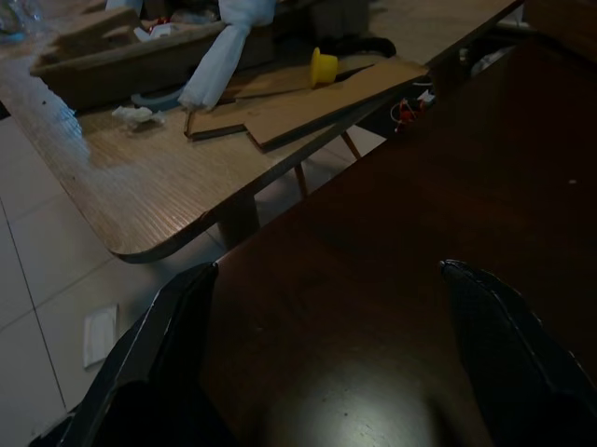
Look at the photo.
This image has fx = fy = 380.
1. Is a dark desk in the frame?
yep
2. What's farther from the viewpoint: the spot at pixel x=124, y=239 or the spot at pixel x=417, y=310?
spot at pixel x=124, y=239
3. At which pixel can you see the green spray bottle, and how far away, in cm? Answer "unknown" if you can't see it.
unknown
